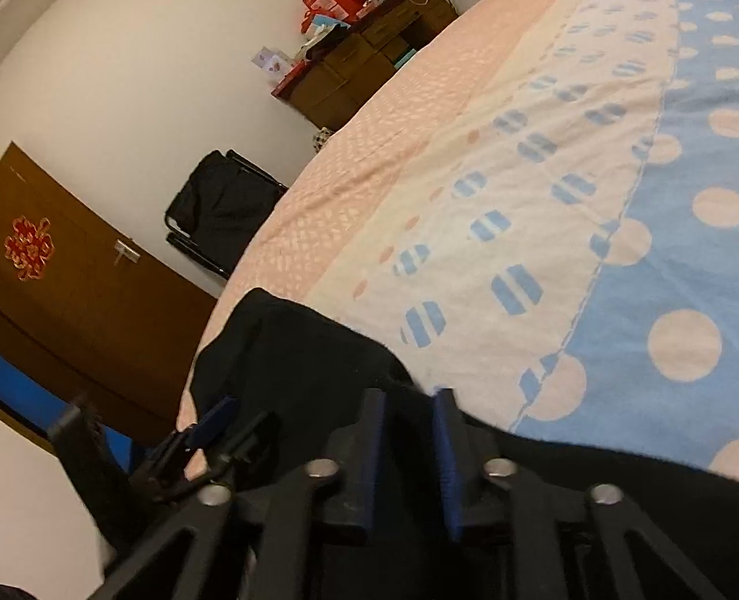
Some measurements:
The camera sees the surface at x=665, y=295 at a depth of 0.097 m.
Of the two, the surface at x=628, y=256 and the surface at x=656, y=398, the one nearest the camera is the surface at x=656, y=398.
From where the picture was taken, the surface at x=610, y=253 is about 0.124 m away.
